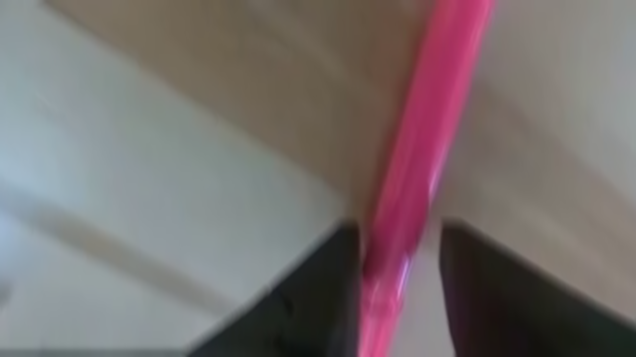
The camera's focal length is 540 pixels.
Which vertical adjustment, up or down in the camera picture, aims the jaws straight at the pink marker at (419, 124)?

up

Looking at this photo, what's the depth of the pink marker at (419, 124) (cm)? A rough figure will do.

approx. 10 cm

